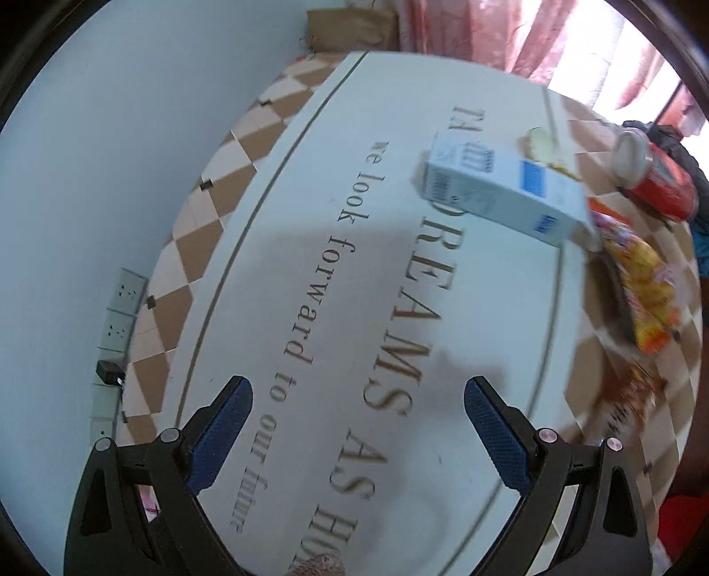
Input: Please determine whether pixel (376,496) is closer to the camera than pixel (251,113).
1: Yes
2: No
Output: 1
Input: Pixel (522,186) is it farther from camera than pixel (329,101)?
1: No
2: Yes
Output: 1
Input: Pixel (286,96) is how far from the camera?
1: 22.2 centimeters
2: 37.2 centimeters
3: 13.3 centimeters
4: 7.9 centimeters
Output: 1
